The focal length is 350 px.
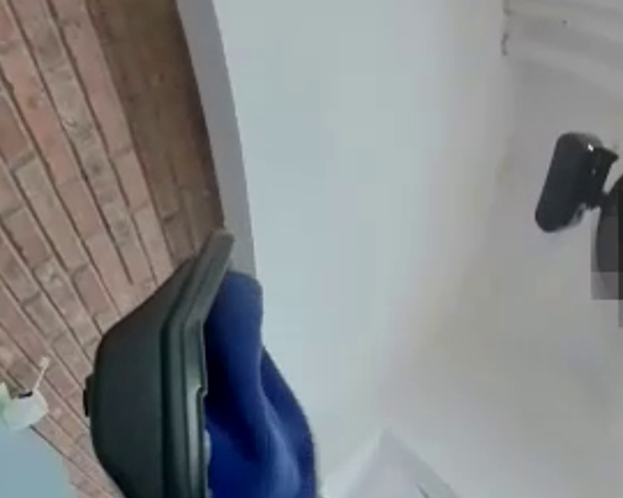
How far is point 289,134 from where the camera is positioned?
0.74 metres

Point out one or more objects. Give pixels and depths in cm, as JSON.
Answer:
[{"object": "calculator", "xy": [162, 434], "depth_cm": 7.0}]

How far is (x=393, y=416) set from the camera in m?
2.02

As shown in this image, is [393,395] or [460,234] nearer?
[460,234]

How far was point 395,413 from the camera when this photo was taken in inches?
79.63

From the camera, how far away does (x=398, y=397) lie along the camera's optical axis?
6.818ft

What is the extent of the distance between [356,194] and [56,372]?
2.905 feet

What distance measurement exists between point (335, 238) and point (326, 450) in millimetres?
1426

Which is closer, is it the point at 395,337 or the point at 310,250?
the point at 310,250

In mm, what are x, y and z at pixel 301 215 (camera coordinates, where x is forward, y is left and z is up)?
(859, 23, 77)

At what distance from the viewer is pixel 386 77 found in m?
0.92

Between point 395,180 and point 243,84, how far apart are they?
2.012 feet

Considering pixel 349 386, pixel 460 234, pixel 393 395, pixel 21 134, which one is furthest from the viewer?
pixel 393 395

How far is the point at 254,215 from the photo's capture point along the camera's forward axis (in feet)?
2.47

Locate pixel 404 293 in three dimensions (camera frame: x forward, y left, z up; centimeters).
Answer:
(151.8, -38.0, -16.9)

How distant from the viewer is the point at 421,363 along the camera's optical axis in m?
2.19

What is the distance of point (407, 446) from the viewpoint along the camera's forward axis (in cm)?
188.8

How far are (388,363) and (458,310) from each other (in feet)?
2.46
